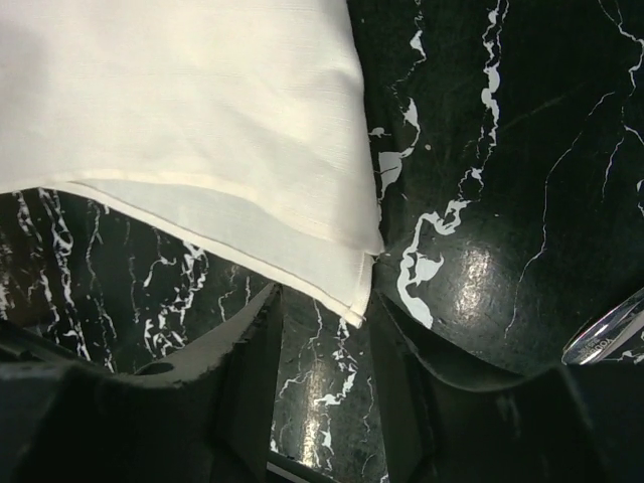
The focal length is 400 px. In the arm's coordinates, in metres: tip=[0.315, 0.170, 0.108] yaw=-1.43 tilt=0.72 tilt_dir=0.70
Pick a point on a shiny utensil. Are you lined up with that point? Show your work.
Shiny utensil: pixel (609, 339)
Going straight down, the gripper lands at: (390, 238)
Offset right in the image ≈ 0.116 m
Offset up in the image ≈ -0.043 m
Image right, in the arm's axes = (cos(yaw), sin(yaw)) = (cos(-1.43), sin(-1.43)) = (0.140, -0.990)
Image up, in the arm's axes = (-sin(yaw), cos(yaw)) = (0.990, 0.140)
Move = offset right · image right + offset up · image up = 0.116 · (0.140, -0.990) + (-0.043) · (0.990, 0.140) = (-0.026, -0.121) m
Target = tip + move = (0.315, 0.170) + (-0.026, -0.121) = (0.289, 0.049) m
Length of the move = √((-0.026)² + (-0.121)²) = 0.124 m
Lined up (within 0.02 m)? 0.124 ≥ 0.02, so no
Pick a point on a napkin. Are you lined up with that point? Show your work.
Napkin: pixel (182, 112)
Going straight down, the gripper lands at: (390, 238)
Offset right in the image ≈ -0.142 m
Offset up in the image ≈ 0.074 m
Image right, in the arm's axes = (cos(yaw), sin(yaw)) = (cos(-1.43), sin(-1.43)) = (0.140, -0.990)
Image up, in the arm's axes = (-sin(yaw), cos(yaw)) = (0.990, 0.140)
Move = offset right · image right + offset up · image up = -0.142 · (0.140, -0.990) + 0.074 · (0.990, 0.140) = (0.053, 0.151) m
Target = tip + move = (0.315, 0.170) + (0.053, 0.151) = (0.368, 0.321) m
Length of the move = √(0.053² + 0.151²) = 0.160 m
Lined up (within 0.02 m)? 0.160 ≥ 0.02, so no
